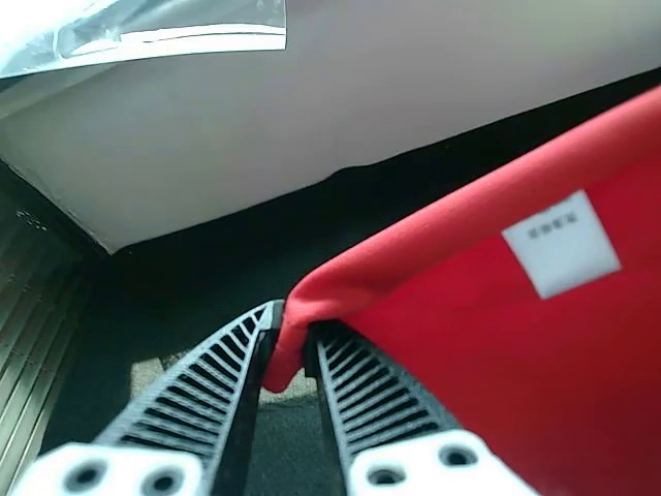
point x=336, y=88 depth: 24.4 in.
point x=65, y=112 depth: 24.2 in.
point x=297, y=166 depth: 27.9 in.
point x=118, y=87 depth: 23.4 in.
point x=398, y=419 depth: 3.4 in.
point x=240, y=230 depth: 31.5 in.
